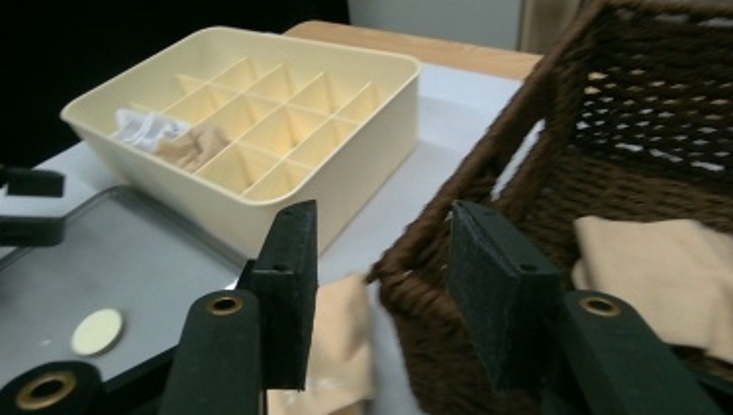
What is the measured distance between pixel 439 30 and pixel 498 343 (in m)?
1.690

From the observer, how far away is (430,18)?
5.210 feet

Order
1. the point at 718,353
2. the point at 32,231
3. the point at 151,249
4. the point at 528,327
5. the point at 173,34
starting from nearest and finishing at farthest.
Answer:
the point at 528,327 < the point at 718,353 < the point at 32,231 < the point at 151,249 < the point at 173,34

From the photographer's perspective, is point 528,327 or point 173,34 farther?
point 173,34

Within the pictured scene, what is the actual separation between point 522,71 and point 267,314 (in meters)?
0.497

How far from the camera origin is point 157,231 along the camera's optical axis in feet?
1.171

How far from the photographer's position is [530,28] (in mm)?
1439

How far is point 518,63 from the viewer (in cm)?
50.9

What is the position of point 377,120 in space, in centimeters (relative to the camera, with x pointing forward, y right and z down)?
(30.7, 0.7, -6.3)

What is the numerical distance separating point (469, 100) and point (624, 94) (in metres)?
0.151

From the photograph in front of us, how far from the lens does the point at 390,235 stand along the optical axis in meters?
0.320

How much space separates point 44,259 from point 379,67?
0.336 metres

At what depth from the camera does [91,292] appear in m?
0.318

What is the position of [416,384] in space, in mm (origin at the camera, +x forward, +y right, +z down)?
(213, 25, 88)

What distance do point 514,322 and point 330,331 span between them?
0.183 metres

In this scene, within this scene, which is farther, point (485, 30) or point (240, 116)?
point (485, 30)

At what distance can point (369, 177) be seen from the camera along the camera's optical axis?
33.0 cm

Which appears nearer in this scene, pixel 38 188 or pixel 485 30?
pixel 38 188

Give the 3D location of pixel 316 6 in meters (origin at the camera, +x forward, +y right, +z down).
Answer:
(1.537, -0.183, -0.731)

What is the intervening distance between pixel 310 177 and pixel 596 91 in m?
0.225

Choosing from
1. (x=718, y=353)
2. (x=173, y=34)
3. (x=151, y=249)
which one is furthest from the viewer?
(x=173, y=34)

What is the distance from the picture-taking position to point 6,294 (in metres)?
0.328

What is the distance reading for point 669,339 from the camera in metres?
0.220
